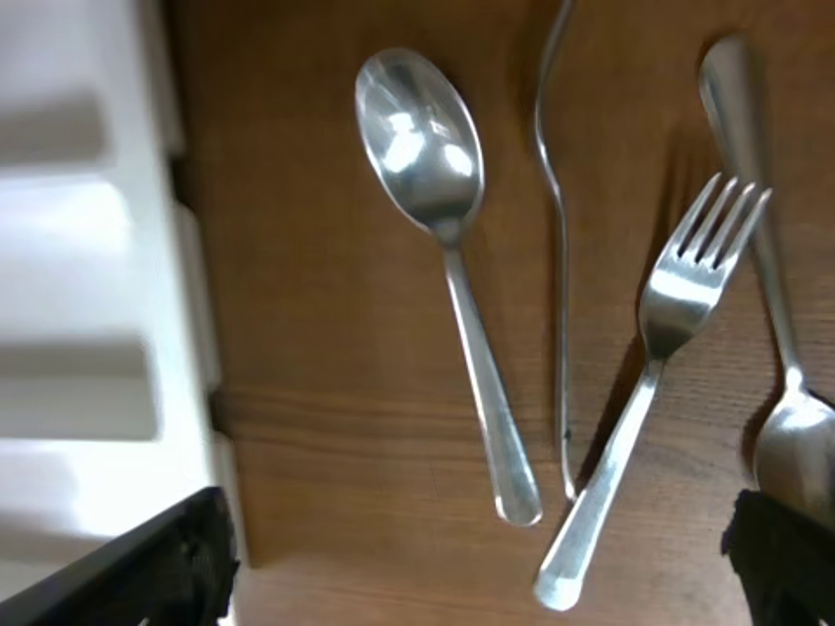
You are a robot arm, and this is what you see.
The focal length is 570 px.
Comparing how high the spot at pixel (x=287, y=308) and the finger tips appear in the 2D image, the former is higher.
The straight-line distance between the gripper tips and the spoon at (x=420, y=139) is 15.0 cm.
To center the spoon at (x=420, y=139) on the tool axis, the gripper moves 2.3 cm left and 4.2 cm up.
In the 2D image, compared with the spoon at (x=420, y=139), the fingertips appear lower.
